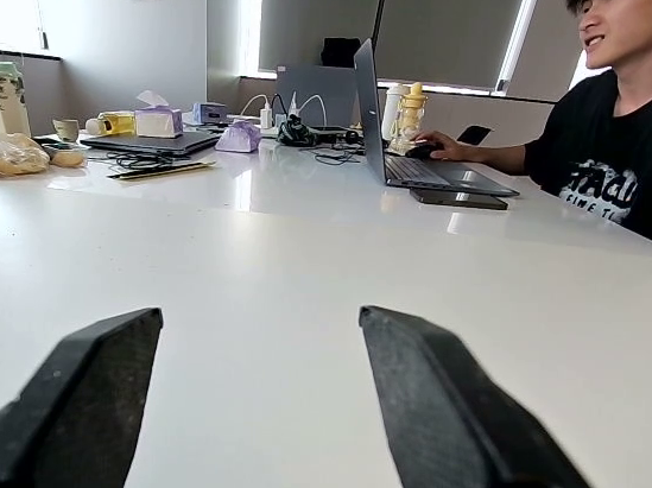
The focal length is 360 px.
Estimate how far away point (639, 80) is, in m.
0.643
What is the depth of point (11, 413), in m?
0.057
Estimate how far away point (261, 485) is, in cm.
14.9
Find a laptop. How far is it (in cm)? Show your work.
Location: (190, 143)
Endpoints: (82, 143), (215, 143)
Span in pixels = 215 - 82 = 133 px
Real span ~ 29.5 cm
Depth = focal length * real span / span in pixels = 360 * 29.5 / 133 = 79.8 cm
